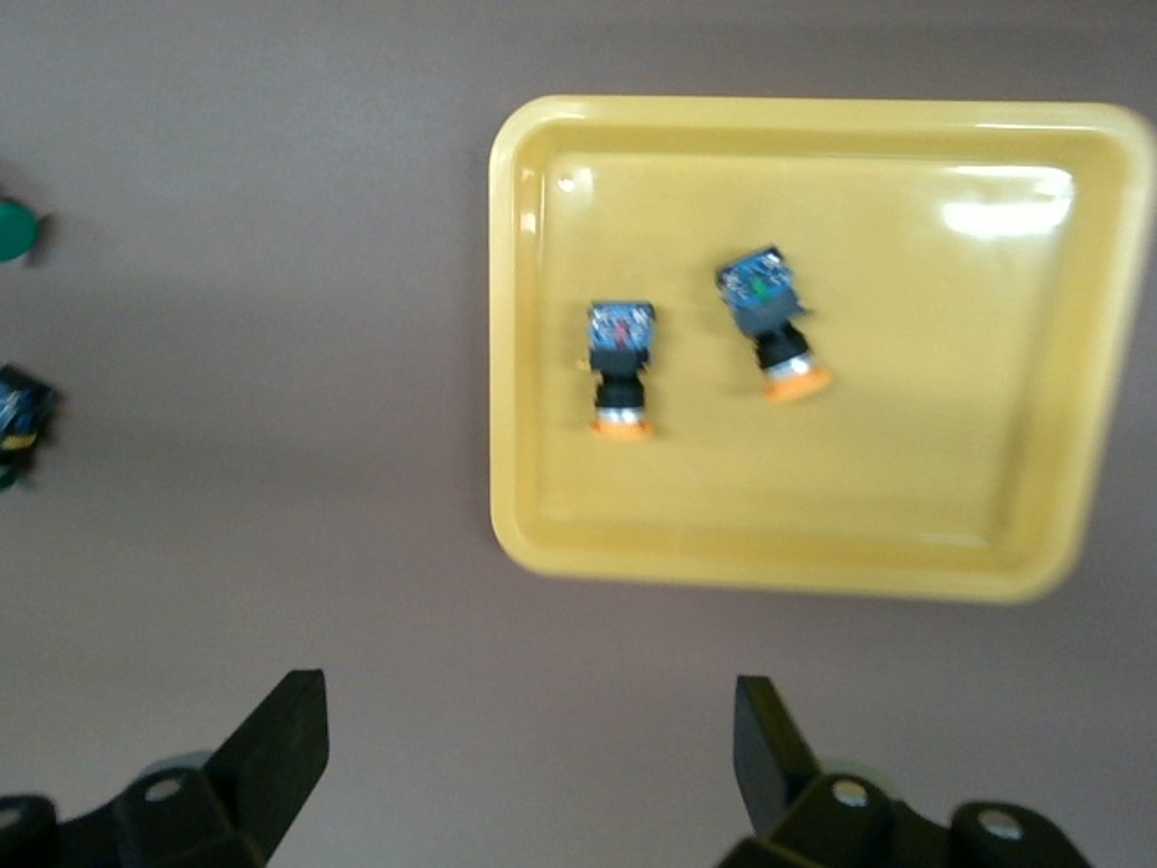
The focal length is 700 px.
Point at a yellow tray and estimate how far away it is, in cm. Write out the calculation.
Position in the image: (541, 324)
Edges: (489, 343), (1123, 355)
Apparent size = √((1123 - 489)² + (355 - 343)²) = 634 px
True size ≈ 34.1 cm
Depth = focal length × true size / apparent size = 700 × 34.1 / 634 = 37.6 cm
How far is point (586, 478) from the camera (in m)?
0.435
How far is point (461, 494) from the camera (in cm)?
44.4
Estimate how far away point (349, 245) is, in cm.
41.1
